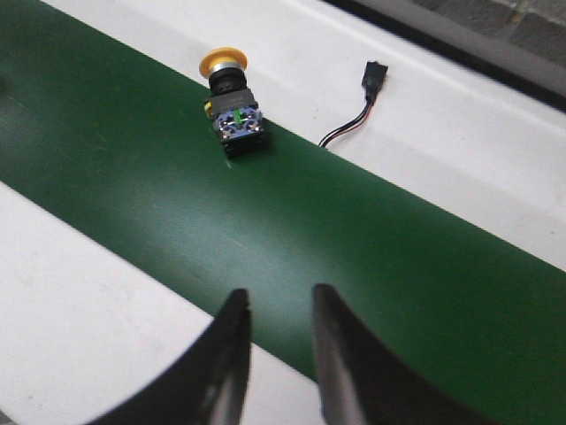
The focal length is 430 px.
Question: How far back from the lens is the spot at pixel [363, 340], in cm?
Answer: 8.6

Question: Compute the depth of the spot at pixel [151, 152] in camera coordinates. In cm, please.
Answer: 33.2

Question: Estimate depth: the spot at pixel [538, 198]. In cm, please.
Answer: 37.8

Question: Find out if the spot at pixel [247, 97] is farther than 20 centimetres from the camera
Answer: Yep

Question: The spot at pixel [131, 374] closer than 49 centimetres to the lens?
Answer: Yep

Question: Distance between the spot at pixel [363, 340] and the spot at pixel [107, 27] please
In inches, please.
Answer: 18.1

